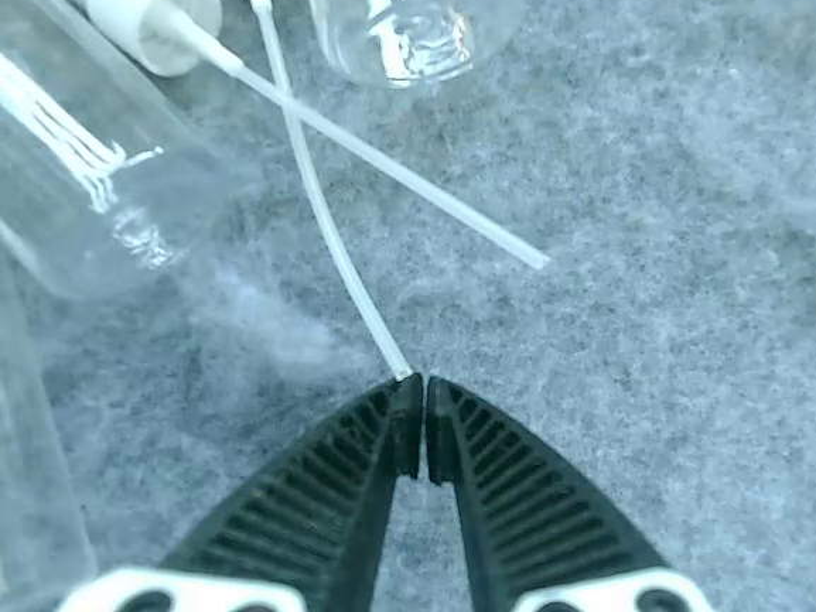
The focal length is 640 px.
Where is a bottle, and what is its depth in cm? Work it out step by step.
Position in the image: (410, 7)
Edges: (311, 10), (521, 10)
Apparent size = 521 - 311 = 210 px
True size ~ 5.0 cm
Distance from the camera = focal length * true size / apparent size = 640 * 5.0 / 210 = 15.2 cm
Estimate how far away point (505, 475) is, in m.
0.099
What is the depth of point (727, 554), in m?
0.134
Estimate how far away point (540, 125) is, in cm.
14.8
